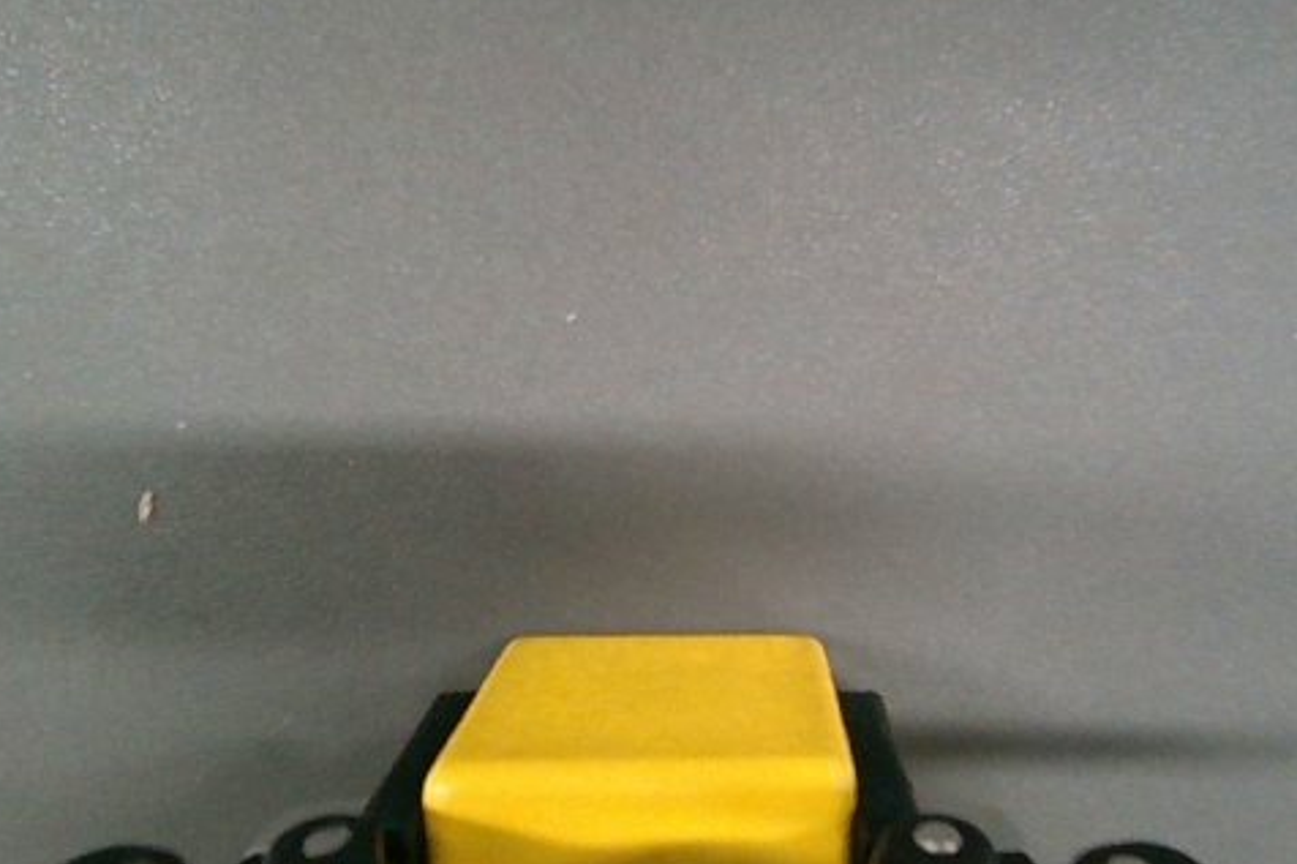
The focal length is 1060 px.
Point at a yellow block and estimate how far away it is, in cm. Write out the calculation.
Location: (638, 799)
Edges: (429, 836), (846, 836)
Size in the image = 846 - 429 = 417 px
Actual size ≈ 4.6 cm
Depth = focal length × actual size / size in the image = 1060 × 4.6 / 417 = 11.7 cm
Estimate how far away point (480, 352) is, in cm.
16.1
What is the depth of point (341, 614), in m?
0.164
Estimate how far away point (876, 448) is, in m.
0.162
